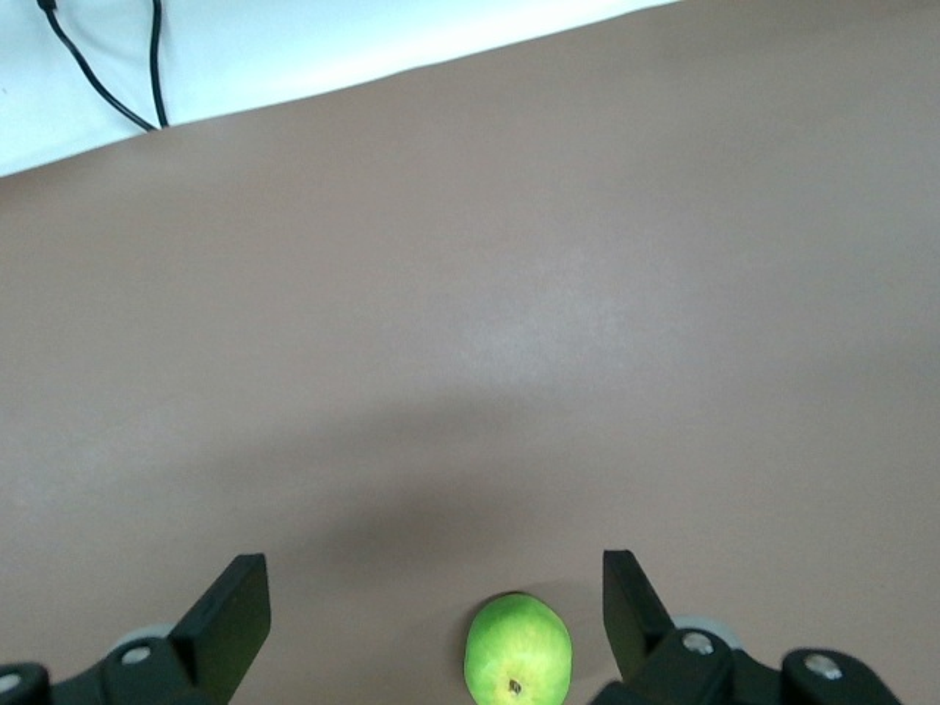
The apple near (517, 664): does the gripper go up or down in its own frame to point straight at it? down
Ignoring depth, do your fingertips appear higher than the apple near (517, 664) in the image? yes
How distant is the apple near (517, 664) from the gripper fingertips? about 10.4 inches
